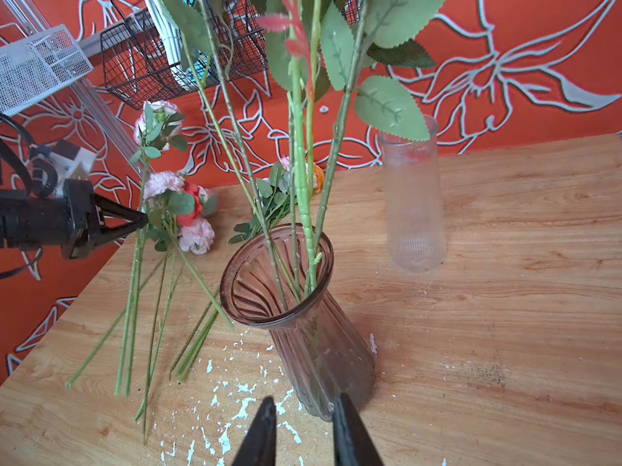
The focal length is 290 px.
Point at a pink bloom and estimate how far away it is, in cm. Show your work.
Pixel: (198, 234)
Edge pixels: (180, 232), (213, 238)
Apparent size = √((213 - 180)² + (238 - 232)²) = 34 px
True size ≈ 7.0 cm
Distance = focal length · true size / apparent size = 290 · 7.0 / 34 = 59.7 cm
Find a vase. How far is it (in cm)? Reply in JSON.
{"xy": [328, 361], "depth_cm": 27.4}
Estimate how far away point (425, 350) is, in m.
0.359
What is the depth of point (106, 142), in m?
0.829
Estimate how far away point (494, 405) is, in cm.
30.1
